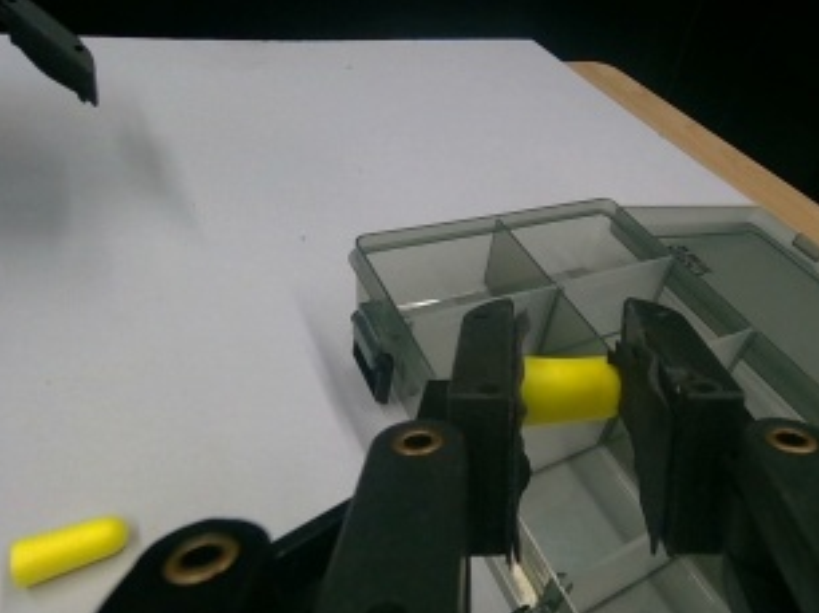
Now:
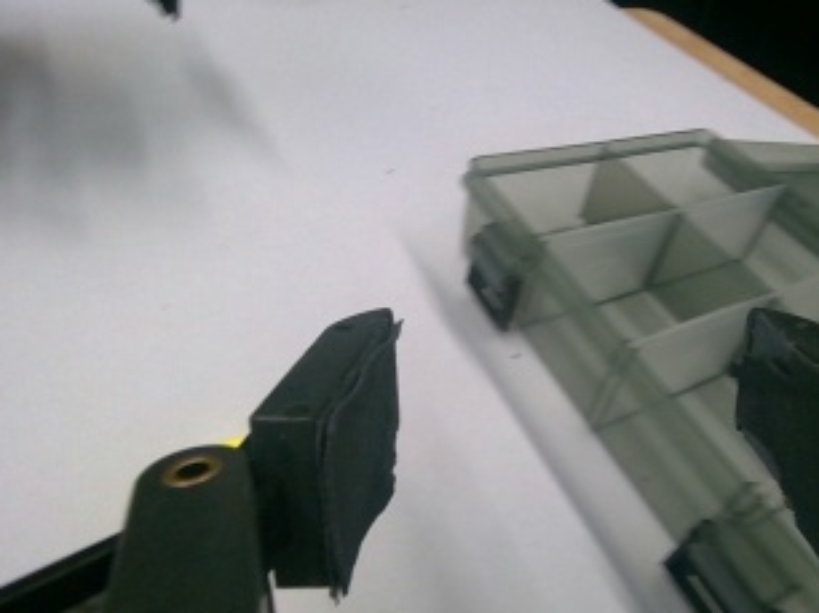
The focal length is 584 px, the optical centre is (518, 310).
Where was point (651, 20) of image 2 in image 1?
[599, 74]
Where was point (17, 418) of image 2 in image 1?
out of view
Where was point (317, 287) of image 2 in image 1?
[208, 359]
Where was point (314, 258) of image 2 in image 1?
[211, 329]
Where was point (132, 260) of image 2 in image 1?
[27, 334]
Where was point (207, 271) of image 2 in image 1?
[101, 344]
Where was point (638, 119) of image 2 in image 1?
[566, 179]
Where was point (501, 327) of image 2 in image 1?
[381, 400]
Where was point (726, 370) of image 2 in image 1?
[601, 441]
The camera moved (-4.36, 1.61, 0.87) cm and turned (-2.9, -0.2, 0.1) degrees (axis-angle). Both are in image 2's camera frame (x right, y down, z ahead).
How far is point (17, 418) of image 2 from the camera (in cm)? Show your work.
Same point in image 1: out of view, so can't triangulate
Depth by eye ~ 15.9 cm
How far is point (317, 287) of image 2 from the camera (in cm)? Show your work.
Same point in image 1: (208, 359)
Lens distortion: small
Without the rotation = (208, 359) rotated by (2.9, 0.2, -0.1) degrees = (212, 330)
Parallax in x = 212 - 317 = -105 px
Pixels from centre = 212 - 518 = -306 px
Depth = (focal length * move right - pixels from centre * move ahead) / parallax = (584 * (-4.36) - (-306) * 0.87) / (-105) = (-2546.24 - (-266.22)) / (-105) = -2280.02 / (-105) = 21.7 cm
